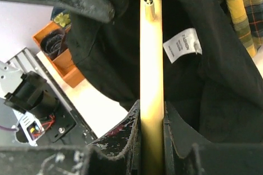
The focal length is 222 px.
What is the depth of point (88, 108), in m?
0.56
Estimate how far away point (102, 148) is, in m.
0.07
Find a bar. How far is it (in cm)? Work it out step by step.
Position in the image: (151, 68)
Endpoints: (139, 74), (162, 74)
Span in the image = 162 - 139 = 23 px
Real span ~ 1.1 cm
Depth = focal length * real span / span in the image = 222 * 1.1 / 23 = 10.6 cm
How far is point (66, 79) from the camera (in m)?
0.58
